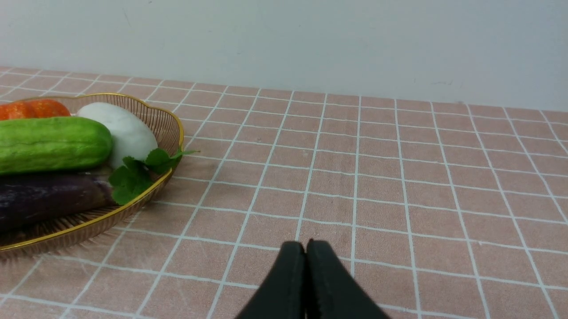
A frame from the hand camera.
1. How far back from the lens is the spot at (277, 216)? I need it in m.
Approx. 0.363 m
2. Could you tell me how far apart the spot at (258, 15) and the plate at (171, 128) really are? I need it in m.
Approx. 0.194 m
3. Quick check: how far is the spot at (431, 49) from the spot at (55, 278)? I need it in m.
Approx. 0.474 m
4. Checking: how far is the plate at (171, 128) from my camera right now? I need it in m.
Approx. 0.432 m
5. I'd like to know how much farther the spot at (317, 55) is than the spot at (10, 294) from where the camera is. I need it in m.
Approx. 0.249 m
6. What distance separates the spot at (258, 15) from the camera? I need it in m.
Approx. 0.515 m
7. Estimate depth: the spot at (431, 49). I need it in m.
Approx. 0.514 m
